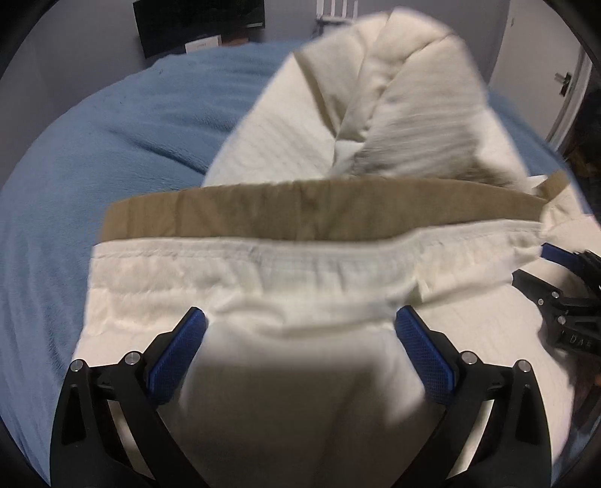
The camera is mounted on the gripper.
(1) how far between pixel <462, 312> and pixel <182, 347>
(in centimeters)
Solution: 14.0 cm
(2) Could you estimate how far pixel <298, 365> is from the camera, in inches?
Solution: 3.8 in
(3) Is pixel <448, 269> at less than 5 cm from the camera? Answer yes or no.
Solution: no
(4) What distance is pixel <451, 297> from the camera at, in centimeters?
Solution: 10.7 cm
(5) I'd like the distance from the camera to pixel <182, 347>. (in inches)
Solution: 3.1 in
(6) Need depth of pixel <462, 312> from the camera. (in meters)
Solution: 0.103 m
